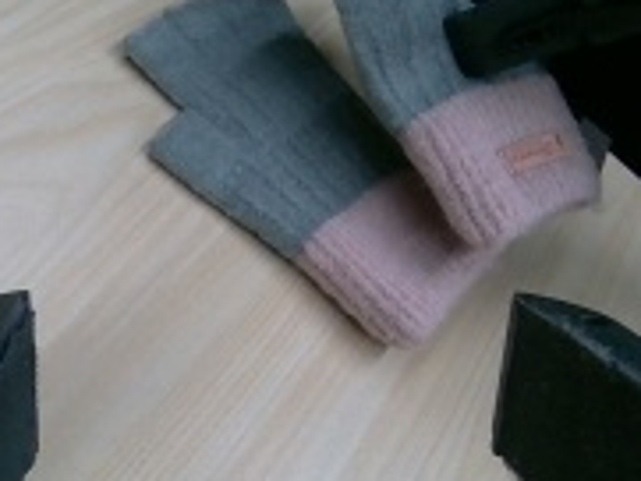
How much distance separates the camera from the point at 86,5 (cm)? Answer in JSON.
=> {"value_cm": 29.4}
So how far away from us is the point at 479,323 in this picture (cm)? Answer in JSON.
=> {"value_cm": 31.1}
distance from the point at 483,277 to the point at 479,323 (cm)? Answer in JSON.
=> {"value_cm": 2.4}
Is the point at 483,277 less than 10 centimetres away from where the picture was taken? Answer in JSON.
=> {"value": false}
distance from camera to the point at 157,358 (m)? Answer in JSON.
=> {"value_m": 0.226}
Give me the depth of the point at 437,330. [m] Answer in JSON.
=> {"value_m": 0.296}
